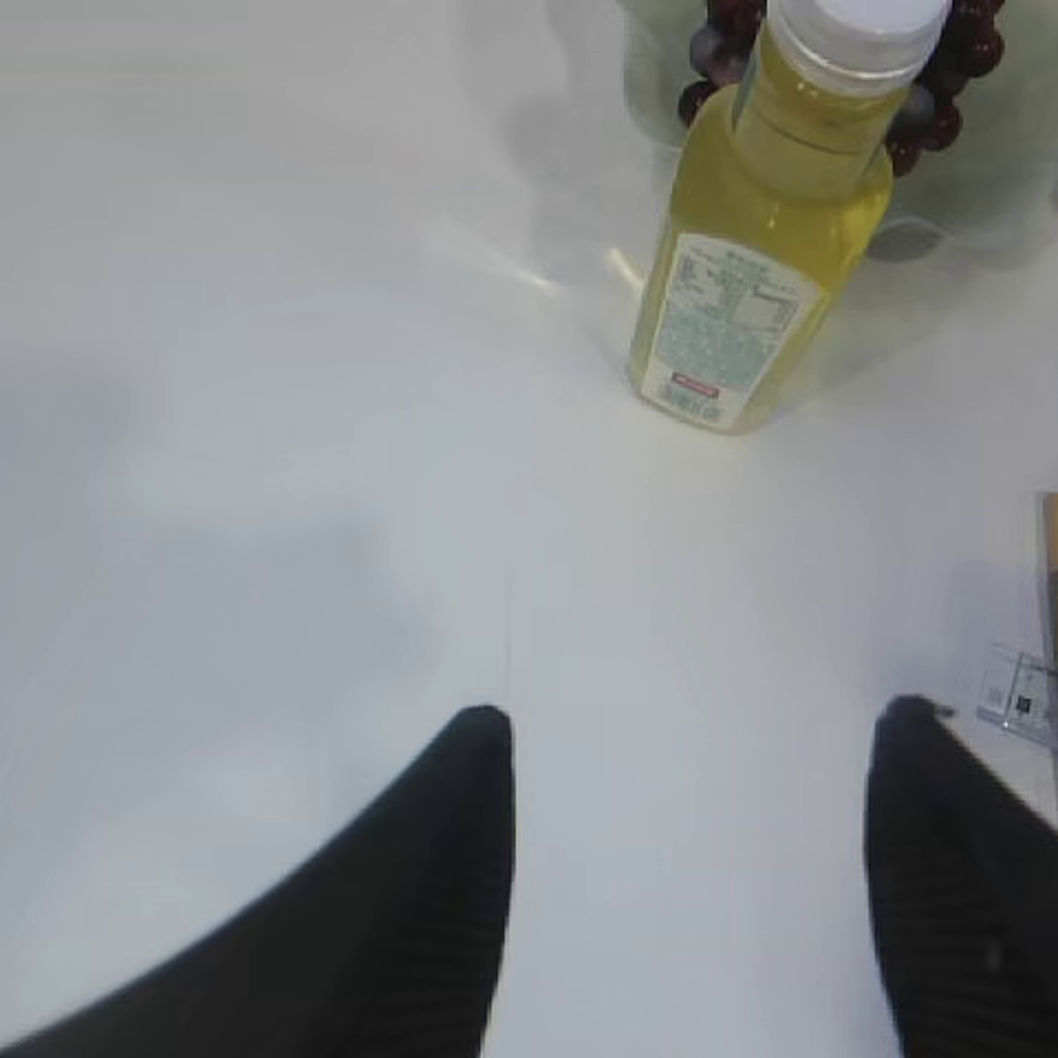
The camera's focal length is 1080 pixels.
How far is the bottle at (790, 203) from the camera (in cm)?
30.9
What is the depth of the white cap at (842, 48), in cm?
24.9
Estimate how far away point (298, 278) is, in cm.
42.0
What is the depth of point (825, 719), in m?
0.395
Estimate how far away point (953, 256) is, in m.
0.471
